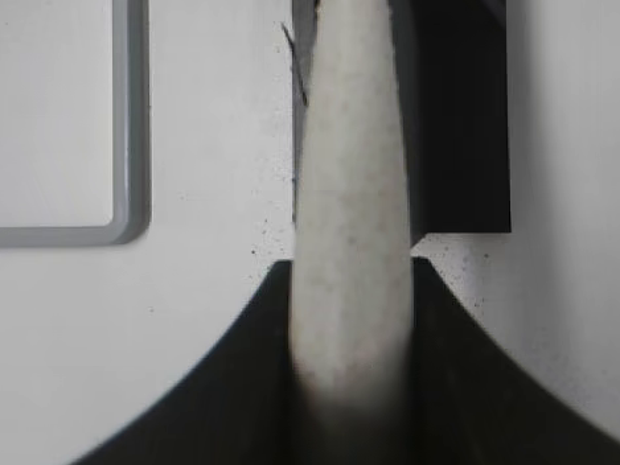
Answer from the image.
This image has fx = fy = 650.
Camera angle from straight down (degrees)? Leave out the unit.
14
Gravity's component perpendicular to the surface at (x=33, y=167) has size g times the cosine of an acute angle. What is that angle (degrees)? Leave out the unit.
0
